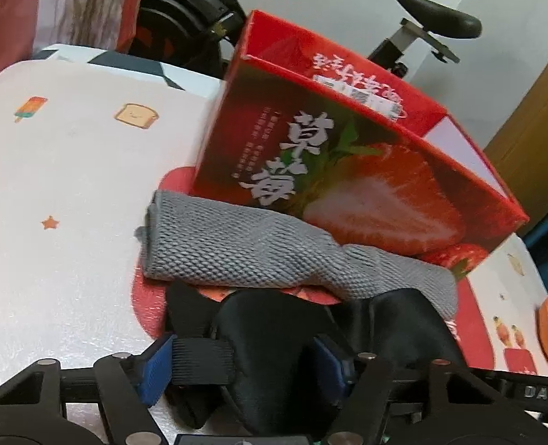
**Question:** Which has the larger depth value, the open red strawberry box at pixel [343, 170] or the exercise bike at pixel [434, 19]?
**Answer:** The exercise bike, it's more distant.

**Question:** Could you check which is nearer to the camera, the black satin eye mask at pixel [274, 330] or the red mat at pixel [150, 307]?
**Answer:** Should be the black satin eye mask.

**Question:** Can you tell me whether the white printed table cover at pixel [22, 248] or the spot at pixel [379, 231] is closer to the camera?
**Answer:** The closer one is the white printed table cover at pixel [22, 248].

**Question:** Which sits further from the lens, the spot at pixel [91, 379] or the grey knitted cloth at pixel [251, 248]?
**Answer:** It would be the grey knitted cloth at pixel [251, 248].

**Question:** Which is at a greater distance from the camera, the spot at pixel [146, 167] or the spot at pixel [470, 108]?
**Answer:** the spot at pixel [470, 108]

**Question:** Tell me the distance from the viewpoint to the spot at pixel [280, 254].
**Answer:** About 9 inches.

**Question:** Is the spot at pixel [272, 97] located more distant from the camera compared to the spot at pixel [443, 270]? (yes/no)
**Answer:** no

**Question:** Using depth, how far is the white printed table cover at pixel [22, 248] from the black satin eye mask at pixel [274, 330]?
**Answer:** Straight line: 7 inches.

